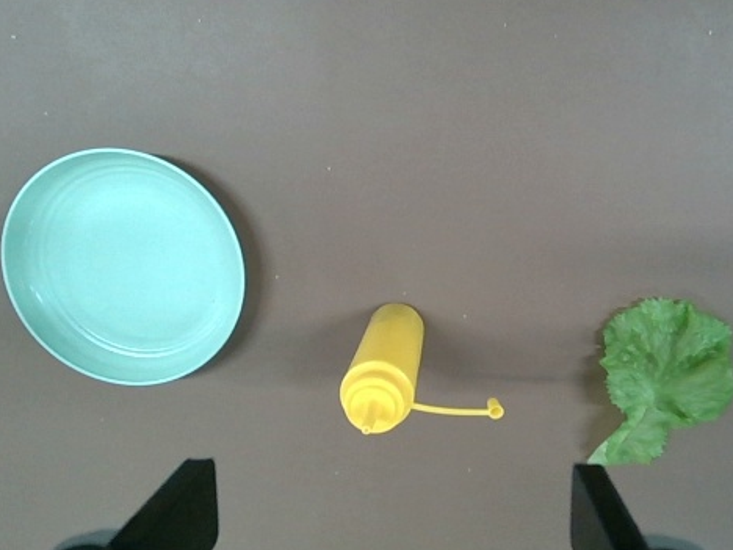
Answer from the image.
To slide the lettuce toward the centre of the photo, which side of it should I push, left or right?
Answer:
right
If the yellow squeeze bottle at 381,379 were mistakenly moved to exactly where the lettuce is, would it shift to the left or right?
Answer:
right
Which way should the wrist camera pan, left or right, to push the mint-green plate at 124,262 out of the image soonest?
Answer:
right
